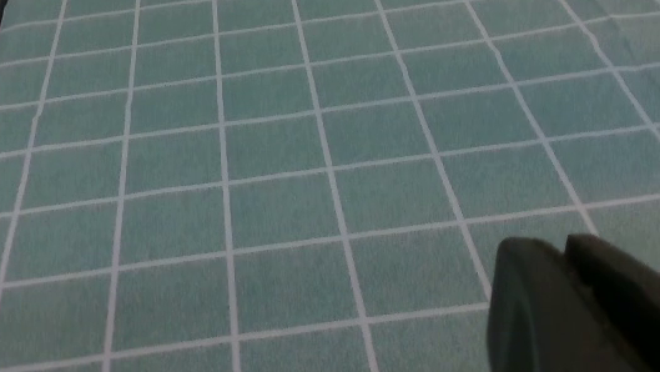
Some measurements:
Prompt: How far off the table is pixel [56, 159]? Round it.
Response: Its height is 0 inches.

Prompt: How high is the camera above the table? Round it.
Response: It's 10 inches up.

